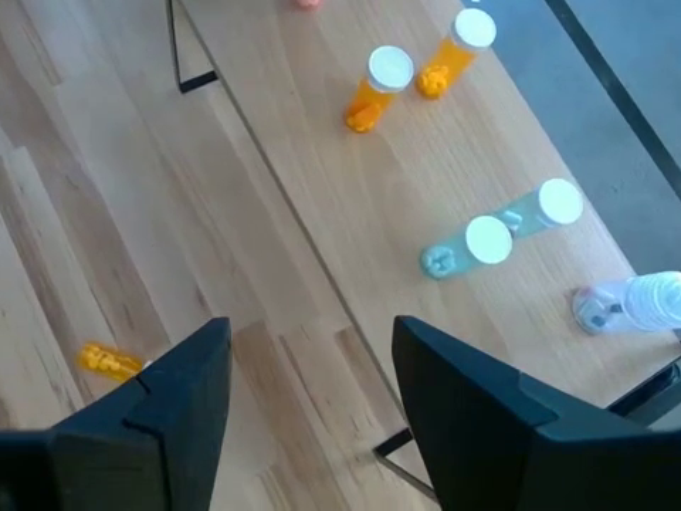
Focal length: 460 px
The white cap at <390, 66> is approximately 2.6 cm in width.
